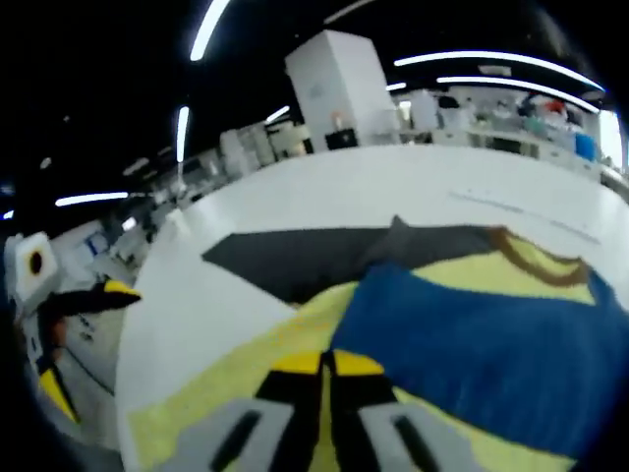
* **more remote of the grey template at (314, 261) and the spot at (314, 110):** spot at (314, 110)
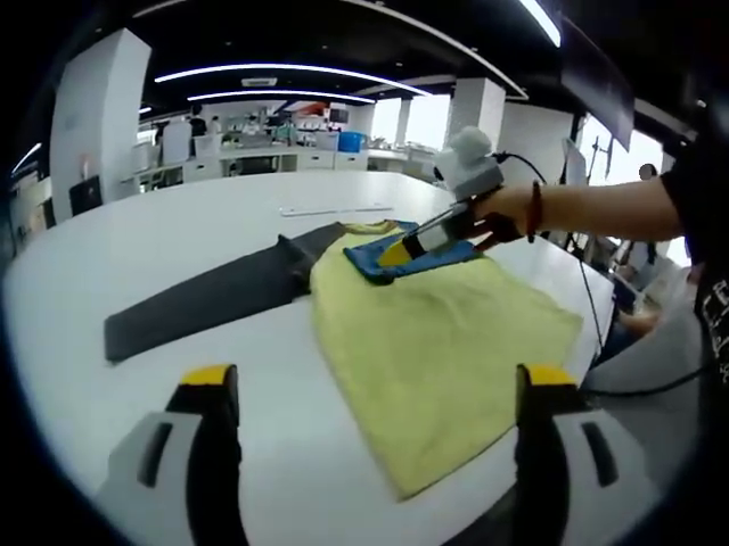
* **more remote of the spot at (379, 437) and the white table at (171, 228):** white table at (171, 228)
